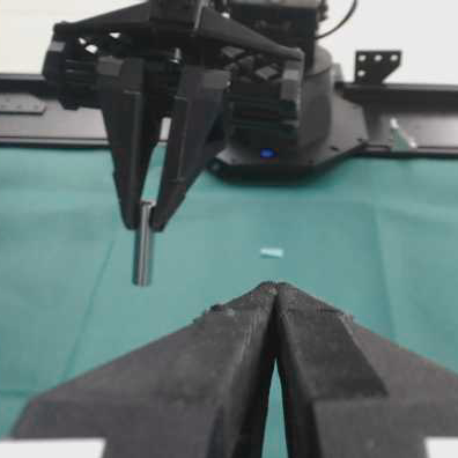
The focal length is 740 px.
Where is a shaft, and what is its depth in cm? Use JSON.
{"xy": [142, 243], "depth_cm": 34.1}
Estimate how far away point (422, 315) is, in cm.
55.1
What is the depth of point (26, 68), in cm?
94.3
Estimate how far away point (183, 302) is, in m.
0.560
